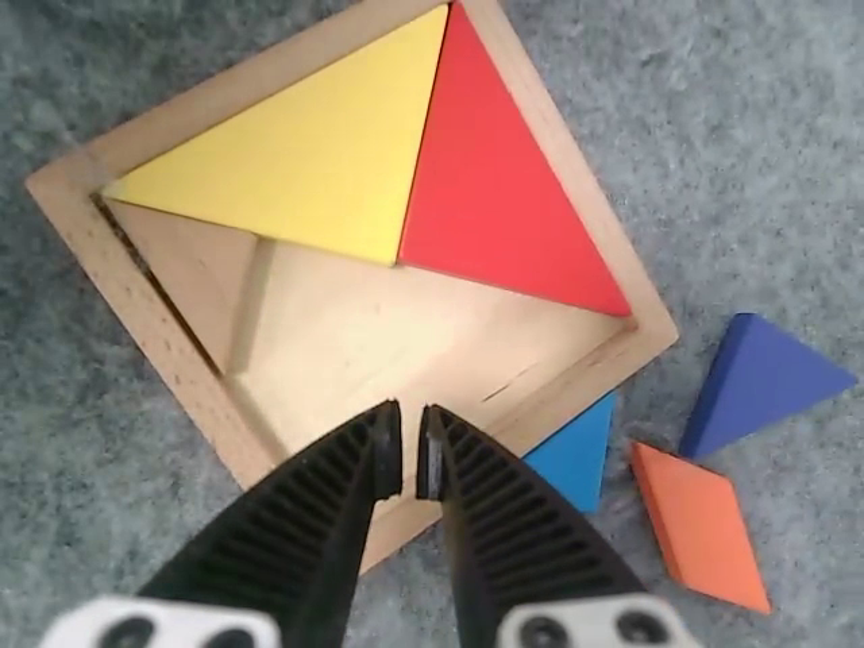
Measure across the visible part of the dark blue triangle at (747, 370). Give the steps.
True size ≈ 3.2 cm
Edges: (728, 327), (771, 423)
Size in pixels = √((771 - 728)² + (423 - 327)²) = 105 px
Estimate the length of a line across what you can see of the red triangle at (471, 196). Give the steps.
True size ≈ 4.5 cm
Edges: (403, 235), (544, 156)
Size in pixels = √((544 - 403)² + (235 - 156)²) = 162 px
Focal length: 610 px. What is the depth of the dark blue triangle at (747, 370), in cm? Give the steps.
Distance from the camera = focal length · true size / size in pixels = 610 · 3.2 / 105 = 18.6 cm
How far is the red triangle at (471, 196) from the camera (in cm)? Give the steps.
Distance from the camera = focal length · true size / size in pixels = 610 · 4.5 / 162 = 16.9 cm
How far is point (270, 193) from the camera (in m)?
0.148
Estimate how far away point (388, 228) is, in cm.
15.5
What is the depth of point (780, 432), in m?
0.199
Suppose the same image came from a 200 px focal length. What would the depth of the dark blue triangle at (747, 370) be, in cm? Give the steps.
Distance from the camera = focal length · true size / size in pixels = 200 · 3.2 / 105 = 6.1 cm
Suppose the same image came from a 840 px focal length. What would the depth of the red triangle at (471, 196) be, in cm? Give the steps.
Distance from the camera = focal length · true size / size in pixels = 840 · 4.5 / 162 = 23.3 cm
